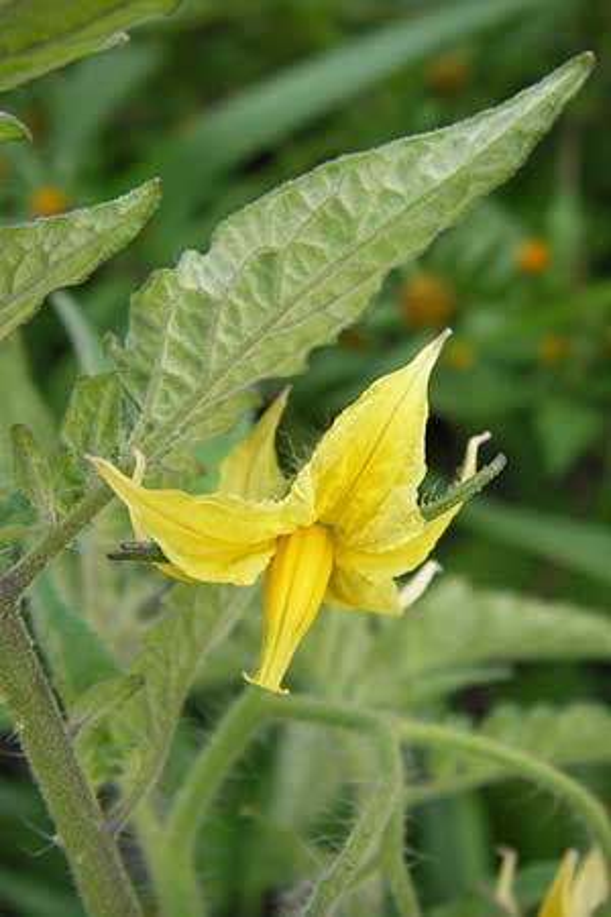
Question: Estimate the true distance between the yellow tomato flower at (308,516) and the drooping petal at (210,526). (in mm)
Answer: 7

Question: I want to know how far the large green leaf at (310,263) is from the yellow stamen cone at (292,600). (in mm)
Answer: 20

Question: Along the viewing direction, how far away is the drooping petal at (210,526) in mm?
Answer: 151

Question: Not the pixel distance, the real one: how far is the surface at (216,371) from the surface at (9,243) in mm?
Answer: 15

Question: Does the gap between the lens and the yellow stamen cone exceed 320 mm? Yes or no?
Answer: No.

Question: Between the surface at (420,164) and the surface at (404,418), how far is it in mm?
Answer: 15

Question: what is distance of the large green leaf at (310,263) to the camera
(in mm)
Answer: 157

